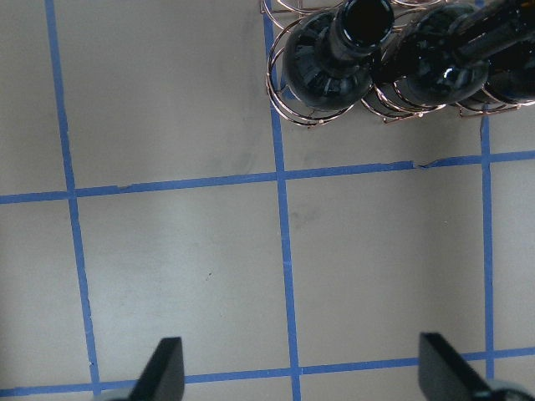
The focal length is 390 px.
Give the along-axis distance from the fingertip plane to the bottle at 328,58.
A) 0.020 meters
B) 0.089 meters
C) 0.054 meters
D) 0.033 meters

B

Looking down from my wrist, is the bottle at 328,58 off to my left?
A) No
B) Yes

A

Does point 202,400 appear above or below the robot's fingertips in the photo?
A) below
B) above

A

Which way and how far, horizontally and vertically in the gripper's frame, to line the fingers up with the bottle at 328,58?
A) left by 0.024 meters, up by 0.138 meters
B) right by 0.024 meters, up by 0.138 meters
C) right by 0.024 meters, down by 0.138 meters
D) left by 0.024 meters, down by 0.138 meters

B

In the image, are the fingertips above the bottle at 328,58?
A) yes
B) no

B

